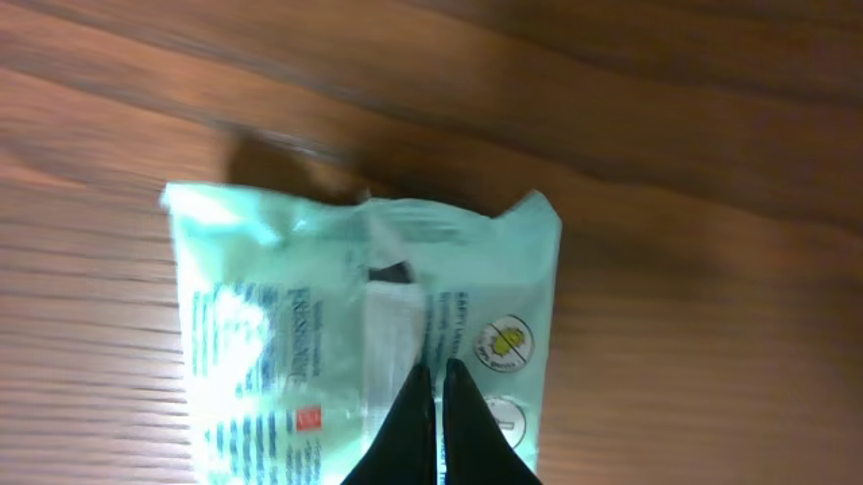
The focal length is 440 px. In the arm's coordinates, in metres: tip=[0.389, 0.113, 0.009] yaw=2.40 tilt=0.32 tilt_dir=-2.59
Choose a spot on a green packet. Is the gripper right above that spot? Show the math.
Green packet: pixel (333, 295)
Spot straight below the gripper: (420, 362)
Offset right in the picture ≈ -0.021 m
Offset up in the picture ≈ 0.021 m
Picture right, in the arm's axes = (cos(yaw), sin(yaw)) = (cos(2.40), sin(2.40)) = (-0.737, 0.675)
Picture up, in the arm's axes = (-sin(yaw), cos(yaw)) = (-0.675, -0.737)
Move = offset right × picture right + offset up × picture up = -0.021 × (-0.737, 0.675) + 0.021 × (-0.675, -0.737) = (0.001, -0.030) m
New position = tip + move = (0.389, 0.113) + (0.001, -0.030) = (0.390, 0.083) m
Length of the move = √(0.001² + (-0.030)²) = 0.030 m
Lined up (within 0.02 m)? 0.030 ≥ 0.02, so no
